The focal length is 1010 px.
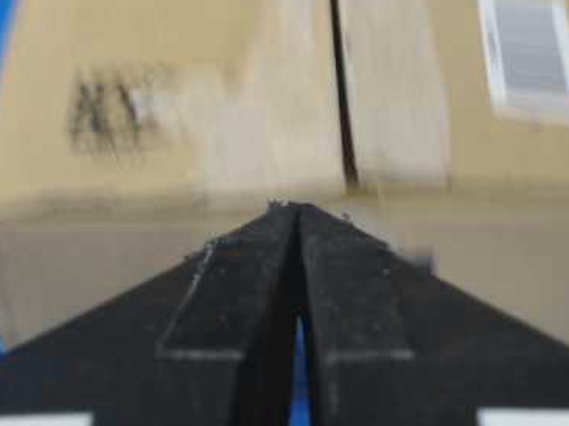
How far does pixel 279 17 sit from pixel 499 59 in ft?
0.24

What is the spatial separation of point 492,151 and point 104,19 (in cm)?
13.3

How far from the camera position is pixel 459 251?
29.7 centimetres

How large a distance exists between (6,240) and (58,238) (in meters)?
0.01

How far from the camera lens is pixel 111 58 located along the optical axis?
316 mm

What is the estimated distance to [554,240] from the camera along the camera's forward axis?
0.29 metres

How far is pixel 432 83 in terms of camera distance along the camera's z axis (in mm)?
306

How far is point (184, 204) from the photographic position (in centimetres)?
27.7

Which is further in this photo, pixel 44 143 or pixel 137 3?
pixel 137 3

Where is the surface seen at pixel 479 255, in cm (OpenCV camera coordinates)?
(5.8, 1.3, 29.9)

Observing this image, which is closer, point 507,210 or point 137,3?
point 507,210

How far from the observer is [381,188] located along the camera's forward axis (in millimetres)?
280

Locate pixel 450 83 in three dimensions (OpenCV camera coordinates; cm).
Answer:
(5.1, -4.0, 30.6)

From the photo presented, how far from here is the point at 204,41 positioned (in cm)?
32.0

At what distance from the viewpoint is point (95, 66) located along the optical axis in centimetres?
31.3

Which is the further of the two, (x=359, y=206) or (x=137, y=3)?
(x=137, y=3)

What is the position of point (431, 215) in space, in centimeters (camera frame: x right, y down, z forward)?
(4.2, 0.1, 28.5)

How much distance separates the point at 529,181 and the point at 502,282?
0.04m

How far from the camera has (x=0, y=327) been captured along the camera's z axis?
316mm

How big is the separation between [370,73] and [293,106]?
2.7 centimetres

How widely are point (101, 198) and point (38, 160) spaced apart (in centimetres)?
2.4
